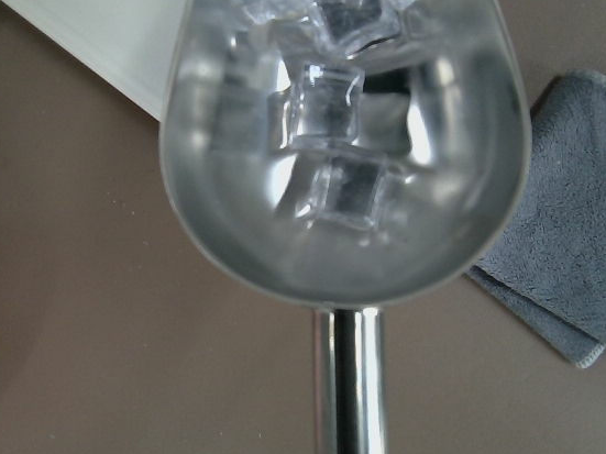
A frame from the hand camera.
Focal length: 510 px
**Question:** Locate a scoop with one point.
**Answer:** <345, 207>

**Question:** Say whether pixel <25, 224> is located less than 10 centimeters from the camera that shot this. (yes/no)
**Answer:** No.

